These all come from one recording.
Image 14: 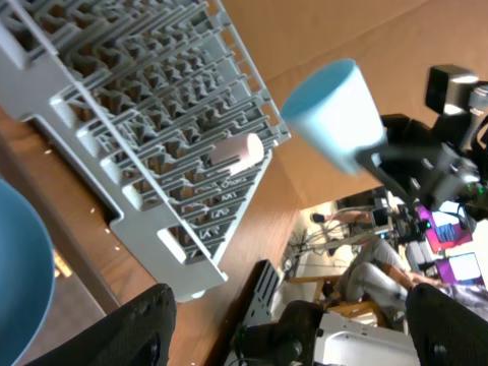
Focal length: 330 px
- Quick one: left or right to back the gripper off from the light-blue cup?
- Left
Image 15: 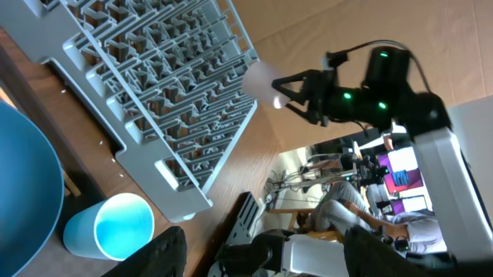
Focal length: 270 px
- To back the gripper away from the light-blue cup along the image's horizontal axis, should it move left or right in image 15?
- Right
